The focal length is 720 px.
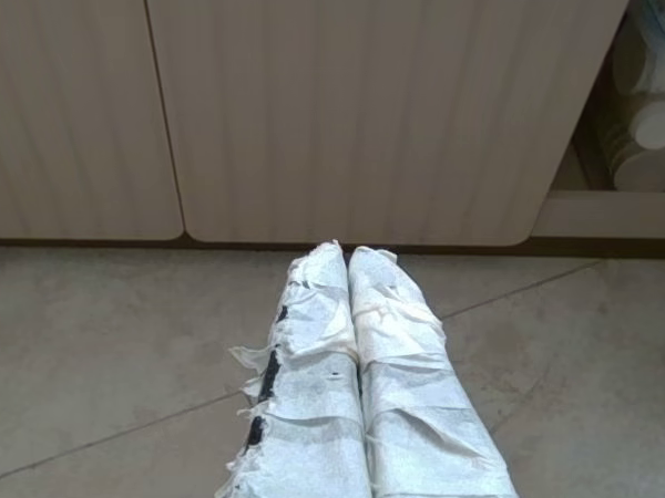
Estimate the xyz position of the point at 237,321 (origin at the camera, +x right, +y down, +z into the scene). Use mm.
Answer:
(-120, 93, 906)

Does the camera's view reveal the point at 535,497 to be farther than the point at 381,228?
No

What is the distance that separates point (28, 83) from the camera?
2.355 ft

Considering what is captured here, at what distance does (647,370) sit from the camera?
2.911ft

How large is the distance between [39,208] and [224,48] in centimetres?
33.6

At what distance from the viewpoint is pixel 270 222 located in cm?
89.5

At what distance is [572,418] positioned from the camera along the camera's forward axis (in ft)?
2.753

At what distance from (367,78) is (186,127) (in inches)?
7.72

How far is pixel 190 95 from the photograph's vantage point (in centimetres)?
73.9

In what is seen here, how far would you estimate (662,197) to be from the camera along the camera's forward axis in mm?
916

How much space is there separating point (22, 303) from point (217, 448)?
1.086ft

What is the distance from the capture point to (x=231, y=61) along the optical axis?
2.321 feet

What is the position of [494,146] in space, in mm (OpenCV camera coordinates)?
(174, -108, 804)

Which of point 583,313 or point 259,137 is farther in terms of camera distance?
point 583,313

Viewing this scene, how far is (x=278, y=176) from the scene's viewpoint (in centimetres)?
83.2

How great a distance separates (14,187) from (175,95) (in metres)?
0.247

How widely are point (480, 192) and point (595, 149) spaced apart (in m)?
0.219

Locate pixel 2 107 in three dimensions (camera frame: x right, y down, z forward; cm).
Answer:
(-34.2, -14.6, 74.2)

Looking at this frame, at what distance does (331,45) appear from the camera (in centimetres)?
69.9

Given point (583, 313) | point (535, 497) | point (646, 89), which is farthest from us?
point (583, 313)

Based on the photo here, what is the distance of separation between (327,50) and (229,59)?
0.093m

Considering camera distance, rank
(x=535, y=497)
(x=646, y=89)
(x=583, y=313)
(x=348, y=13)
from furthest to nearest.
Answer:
(x=583, y=313), (x=646, y=89), (x=535, y=497), (x=348, y=13)
